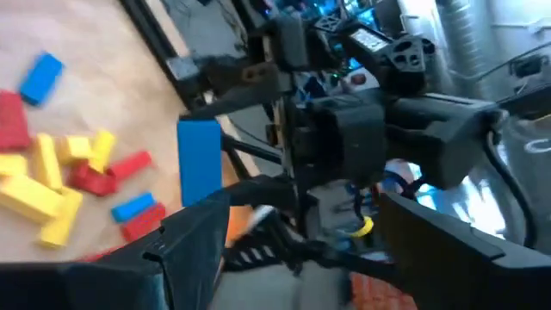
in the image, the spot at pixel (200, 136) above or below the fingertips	above
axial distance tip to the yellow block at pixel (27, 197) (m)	0.190
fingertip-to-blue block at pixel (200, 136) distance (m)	0.110
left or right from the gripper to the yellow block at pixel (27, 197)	left
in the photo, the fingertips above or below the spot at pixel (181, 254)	above
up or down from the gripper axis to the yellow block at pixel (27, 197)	down
